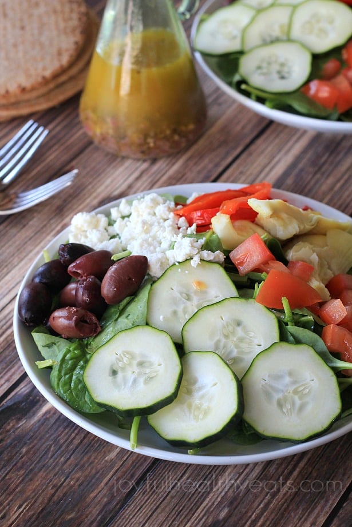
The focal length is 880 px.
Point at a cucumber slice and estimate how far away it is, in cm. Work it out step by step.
Pixel: (134, 371)
Endpoints: (89, 391), (177, 353)
Span in the image = √((177 - 89)² + (391 - 353)²) = 96 px
Real span ≈ 4.8 cm
Distance from the camera = focal length · real span / span in the image = 880 · 4.8 / 96 = 44.0 cm
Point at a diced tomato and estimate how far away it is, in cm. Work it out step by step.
Pixel: (287, 290)
Endpoints: (259, 288), (320, 295)
Span in the image = √((320 - 259)² + (295 - 288)²) = 61 px
Real span ≈ 3.2 cm
Distance from the camera = focal length · real span / span in the image = 880 · 3.2 / 61 = 46.2 cm
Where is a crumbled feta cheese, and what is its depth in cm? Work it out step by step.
Pixel: (143, 232)
Endpoints: (72, 219), (223, 254)
Span in the image = √((223 - 72)² + (254 - 219)²) = 155 px
Real span ≈ 9.0 cm
Distance from the camera = focal length · real span / span in the image = 880 · 9.0 / 155 = 51.1 cm
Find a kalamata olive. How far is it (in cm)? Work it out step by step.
Pixel: (74, 323)
Endpoints: (48, 319), (99, 327)
Span in the image = √((99 - 48)² + (327 - 319)²) = 52 px
Real span ≈ 2.8 cm
Distance from the camera = focal length · real span / span in the image = 880 · 2.8 / 52 = 47.4 cm
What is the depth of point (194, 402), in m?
0.435
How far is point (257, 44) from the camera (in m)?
0.672
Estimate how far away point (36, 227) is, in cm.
61.7
